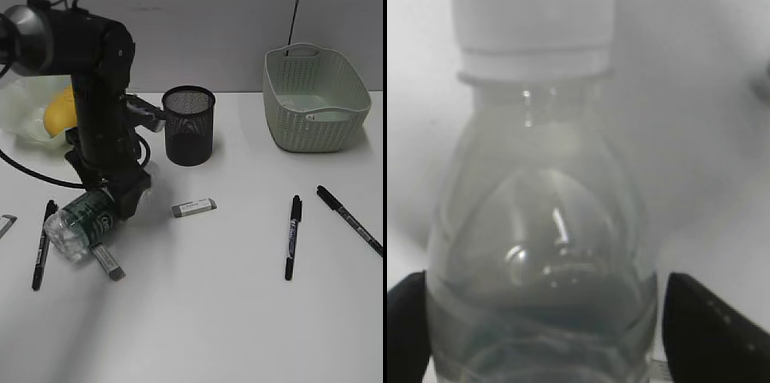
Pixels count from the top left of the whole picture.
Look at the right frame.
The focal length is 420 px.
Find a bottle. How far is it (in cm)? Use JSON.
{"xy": [538, 258], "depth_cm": 13.2}
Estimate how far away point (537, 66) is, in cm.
11.7
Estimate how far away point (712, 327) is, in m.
0.089
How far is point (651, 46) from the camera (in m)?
0.119
